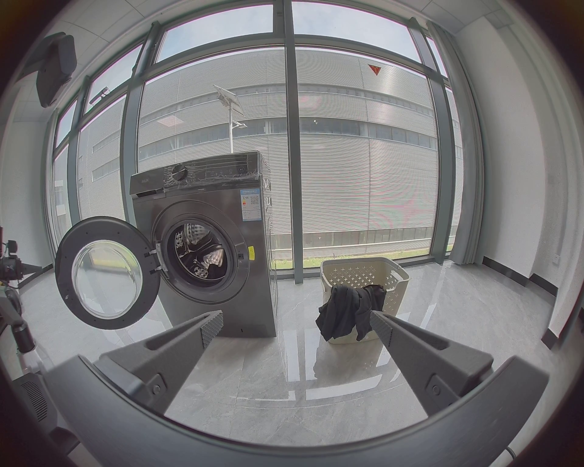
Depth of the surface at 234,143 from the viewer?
~40.6 inches
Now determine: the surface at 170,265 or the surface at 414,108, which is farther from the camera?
the surface at 414,108
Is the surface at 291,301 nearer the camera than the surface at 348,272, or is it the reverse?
the surface at 348,272
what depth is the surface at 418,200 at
~48.7 inches
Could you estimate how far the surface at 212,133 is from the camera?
~39.5 inches
